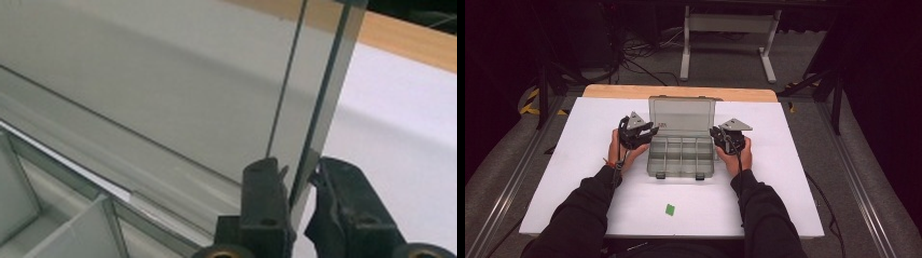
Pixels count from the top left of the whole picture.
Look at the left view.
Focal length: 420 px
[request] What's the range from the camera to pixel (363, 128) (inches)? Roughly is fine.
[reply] 8
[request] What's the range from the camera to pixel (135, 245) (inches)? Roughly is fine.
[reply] 5
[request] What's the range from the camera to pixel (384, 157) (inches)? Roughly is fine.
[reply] 8
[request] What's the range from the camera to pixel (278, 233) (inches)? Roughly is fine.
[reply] 3
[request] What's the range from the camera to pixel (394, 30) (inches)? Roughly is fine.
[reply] 13
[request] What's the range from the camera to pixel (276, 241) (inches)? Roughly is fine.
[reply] 3
